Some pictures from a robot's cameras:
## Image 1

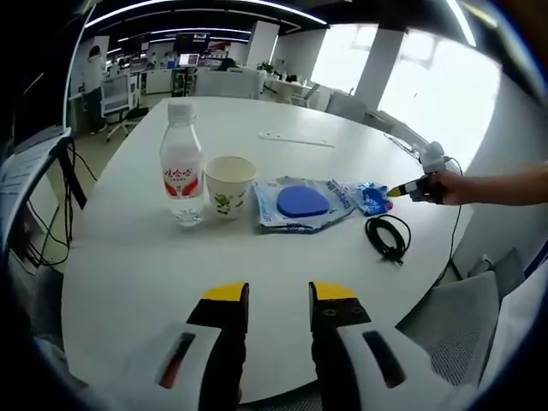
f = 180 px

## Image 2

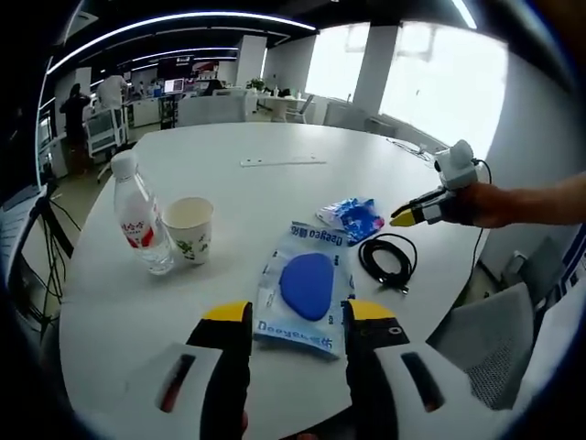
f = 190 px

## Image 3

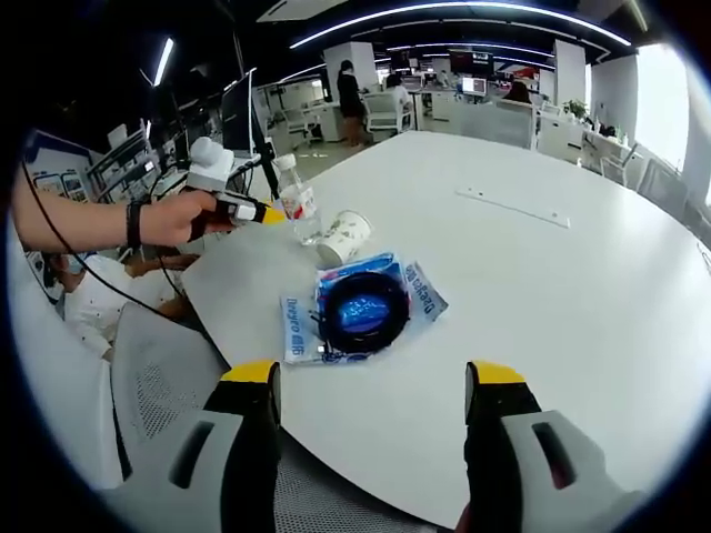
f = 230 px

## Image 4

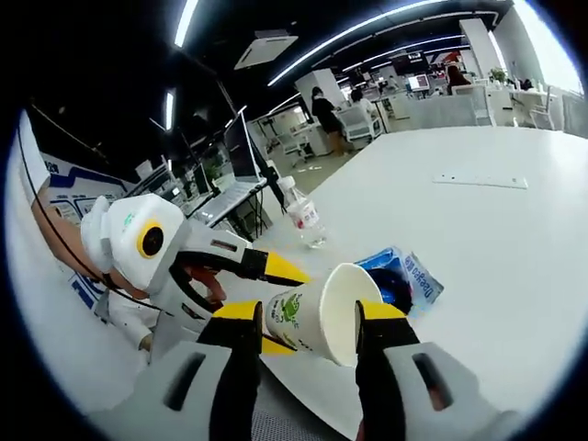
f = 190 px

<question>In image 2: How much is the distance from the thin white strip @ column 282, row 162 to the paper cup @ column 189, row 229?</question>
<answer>~0.428 m</answer>
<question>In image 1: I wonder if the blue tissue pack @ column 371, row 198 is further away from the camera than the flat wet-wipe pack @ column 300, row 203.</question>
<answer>Yep</answer>
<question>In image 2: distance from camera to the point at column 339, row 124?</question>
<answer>Approximately 2.156 m.</answer>
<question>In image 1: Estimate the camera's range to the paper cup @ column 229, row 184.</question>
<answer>Depth: 0.222 m.</answer>
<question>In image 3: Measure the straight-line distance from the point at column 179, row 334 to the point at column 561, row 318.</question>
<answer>About 0.565 m.</answer>
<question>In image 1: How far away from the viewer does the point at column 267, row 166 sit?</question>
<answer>It's 0.418 m away.</answer>
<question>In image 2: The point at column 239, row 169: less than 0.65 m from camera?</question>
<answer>Yep</answer>
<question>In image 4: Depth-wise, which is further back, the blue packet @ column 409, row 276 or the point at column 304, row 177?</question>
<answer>The farther one is the point at column 304, row 177.</answer>
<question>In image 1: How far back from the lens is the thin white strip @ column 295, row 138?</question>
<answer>The thin white strip @ column 295, row 138 sits about 0.603 m away.</answer>
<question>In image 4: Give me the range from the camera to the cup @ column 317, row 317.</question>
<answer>Depth: 0.093 m.</answer>
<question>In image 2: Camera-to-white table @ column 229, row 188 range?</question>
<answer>The depth is 0.422 m.</answer>
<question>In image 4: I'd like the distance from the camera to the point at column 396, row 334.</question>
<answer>0.065 m.</answer>
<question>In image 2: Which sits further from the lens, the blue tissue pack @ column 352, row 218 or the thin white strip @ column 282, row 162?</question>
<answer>Farther: the thin white strip</answer>
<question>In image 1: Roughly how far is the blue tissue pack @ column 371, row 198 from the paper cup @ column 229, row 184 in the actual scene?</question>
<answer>Somewhere around 0.351 m.</answer>
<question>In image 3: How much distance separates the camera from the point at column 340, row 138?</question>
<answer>Roughly 3.798 m.</answer>
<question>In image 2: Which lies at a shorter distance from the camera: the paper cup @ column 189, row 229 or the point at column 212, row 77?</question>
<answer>The paper cup @ column 189, row 229, I think.</answer>
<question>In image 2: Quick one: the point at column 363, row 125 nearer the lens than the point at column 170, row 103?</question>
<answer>Yep</answer>
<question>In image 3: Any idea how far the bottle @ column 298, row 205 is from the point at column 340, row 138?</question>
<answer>Just about 4.008 m.</answer>
